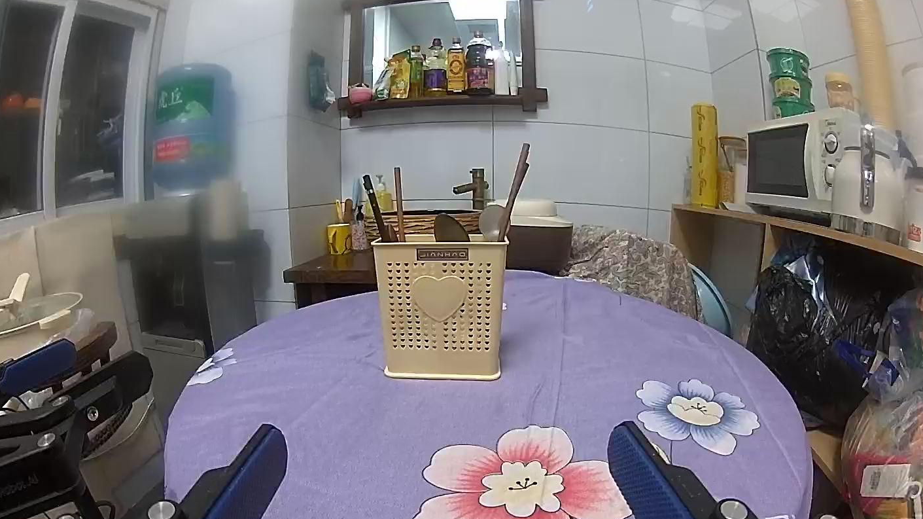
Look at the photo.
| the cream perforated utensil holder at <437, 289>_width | 0.130 meters. |
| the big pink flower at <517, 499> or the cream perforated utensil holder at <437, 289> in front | The big pink flower. |
